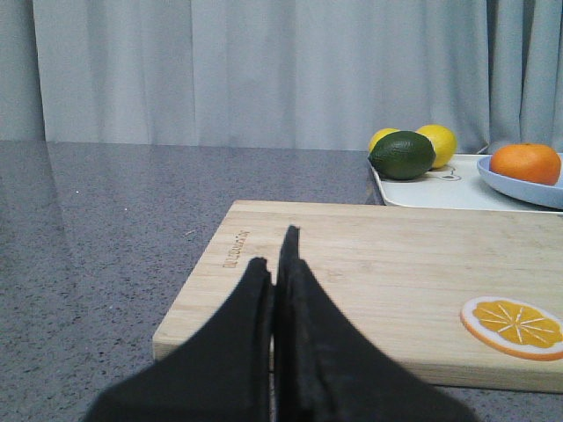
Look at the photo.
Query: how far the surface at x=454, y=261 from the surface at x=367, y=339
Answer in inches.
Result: around 11.2 inches
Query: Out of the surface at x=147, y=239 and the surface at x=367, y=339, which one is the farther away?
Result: the surface at x=147, y=239
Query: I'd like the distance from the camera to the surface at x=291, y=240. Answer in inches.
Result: around 5.3 inches
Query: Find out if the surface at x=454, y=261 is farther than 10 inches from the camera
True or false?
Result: true
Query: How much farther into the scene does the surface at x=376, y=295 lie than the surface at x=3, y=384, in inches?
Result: around 2.3 inches
